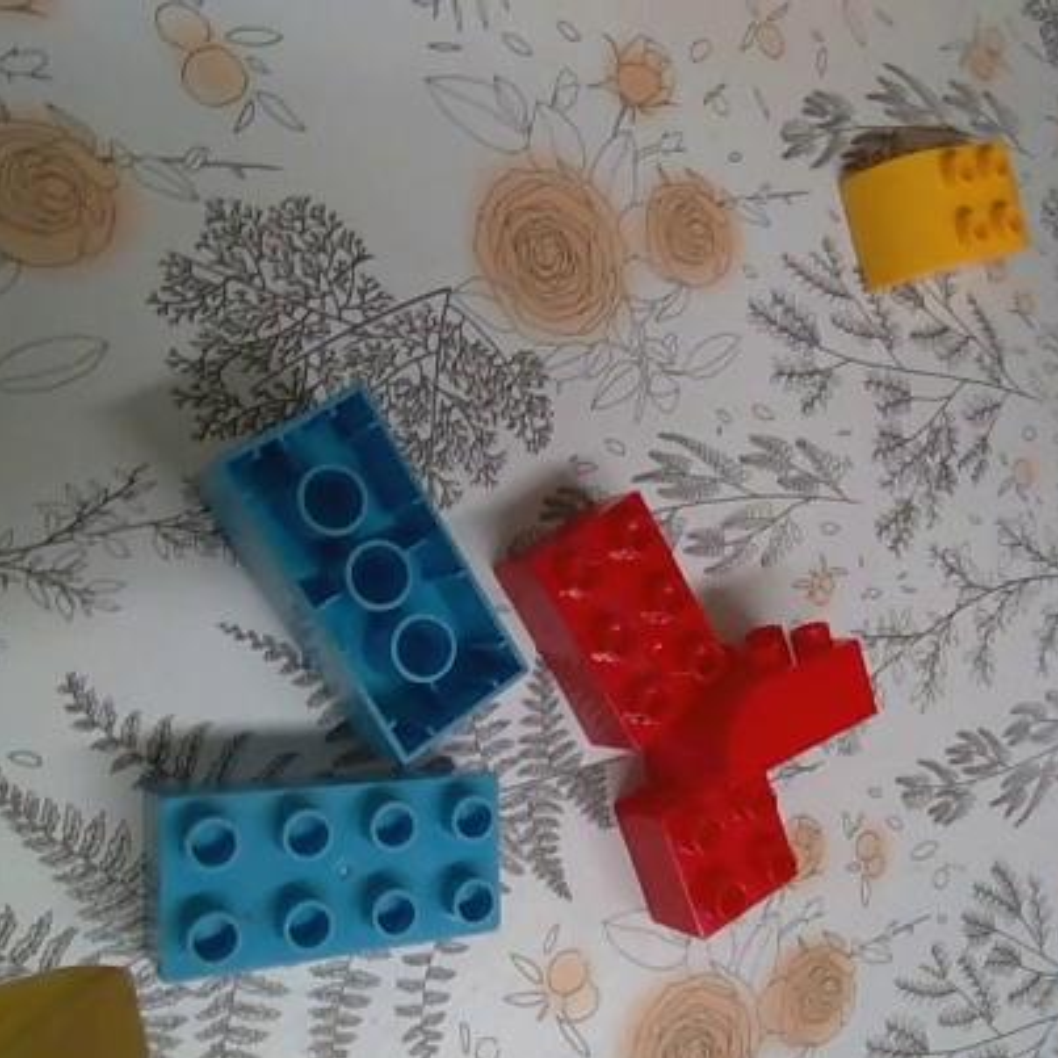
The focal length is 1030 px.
> quick one: does the single yellow brick @ (933, 213) move right or left to get to the studs-up blue brick @ (329, 875)?
Left.
> Picture-wise, does getting the single yellow brick @ (933, 213) to the overturned blue brick @ (371, 576) require moving it down or up?
Down.
> So the gripper opens to 7 centimeters. Is the single yellow brick @ (933, 213) too wide for it? Yes or no?
No.
